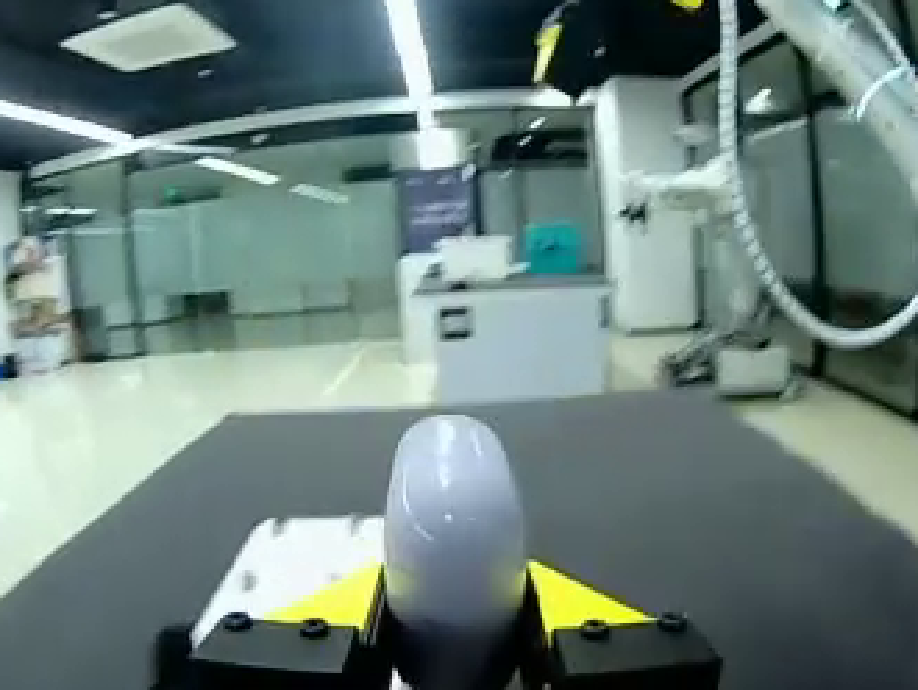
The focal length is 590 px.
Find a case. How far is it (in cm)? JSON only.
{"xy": [457, 543], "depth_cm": 9.9}
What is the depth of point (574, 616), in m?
0.098
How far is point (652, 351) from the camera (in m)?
3.968
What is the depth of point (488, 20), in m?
3.978
